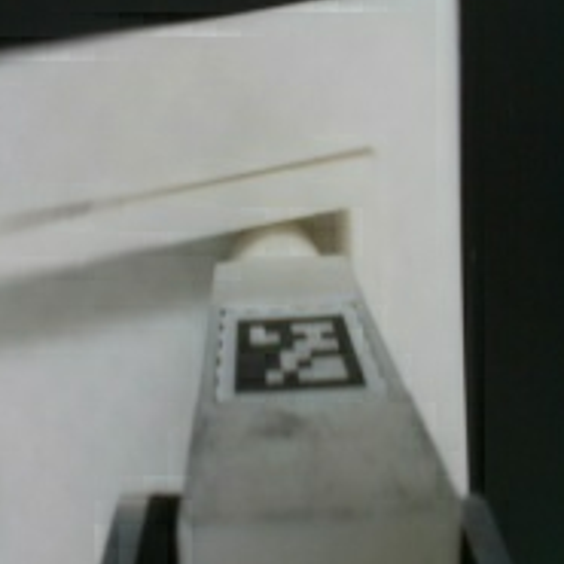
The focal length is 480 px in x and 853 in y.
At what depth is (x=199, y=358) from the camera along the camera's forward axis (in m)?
0.147

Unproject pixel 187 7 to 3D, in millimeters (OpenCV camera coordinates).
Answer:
(-27, -44, 135)

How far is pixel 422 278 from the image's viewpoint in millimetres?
120

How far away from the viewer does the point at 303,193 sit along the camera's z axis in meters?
0.116

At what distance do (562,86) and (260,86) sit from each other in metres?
0.094

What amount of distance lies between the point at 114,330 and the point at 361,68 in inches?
3.31

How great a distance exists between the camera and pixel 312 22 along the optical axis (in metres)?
0.111

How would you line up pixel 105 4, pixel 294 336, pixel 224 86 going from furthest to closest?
pixel 105 4 → pixel 224 86 → pixel 294 336

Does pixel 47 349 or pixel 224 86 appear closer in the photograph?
pixel 224 86

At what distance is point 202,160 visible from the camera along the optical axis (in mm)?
113

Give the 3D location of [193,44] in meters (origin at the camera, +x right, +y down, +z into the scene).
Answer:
(-0.020, -0.031, 0.110)

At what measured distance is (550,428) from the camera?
0.514 ft

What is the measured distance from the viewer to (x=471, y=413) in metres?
0.155

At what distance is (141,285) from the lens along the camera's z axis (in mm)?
143

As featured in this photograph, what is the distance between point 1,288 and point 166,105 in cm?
6.8

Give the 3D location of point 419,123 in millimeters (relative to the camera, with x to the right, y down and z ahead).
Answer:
(33, -21, 115)

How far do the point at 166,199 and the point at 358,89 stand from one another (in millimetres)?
48

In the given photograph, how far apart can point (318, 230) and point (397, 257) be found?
0.065 ft

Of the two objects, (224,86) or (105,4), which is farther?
(105,4)

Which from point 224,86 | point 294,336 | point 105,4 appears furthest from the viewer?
point 105,4

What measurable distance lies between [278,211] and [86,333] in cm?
6.7

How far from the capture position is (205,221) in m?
0.115

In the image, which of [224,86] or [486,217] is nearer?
[224,86]
